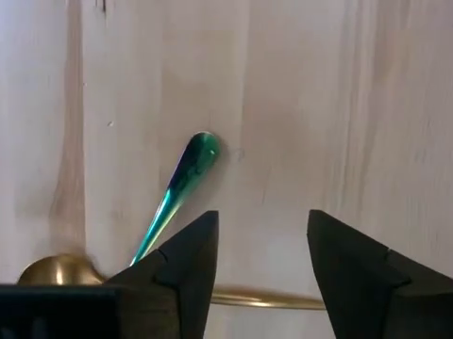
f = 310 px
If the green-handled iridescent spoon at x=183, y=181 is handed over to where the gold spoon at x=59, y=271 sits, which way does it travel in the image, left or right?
left
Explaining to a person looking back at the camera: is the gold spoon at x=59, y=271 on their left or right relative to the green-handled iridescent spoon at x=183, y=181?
right
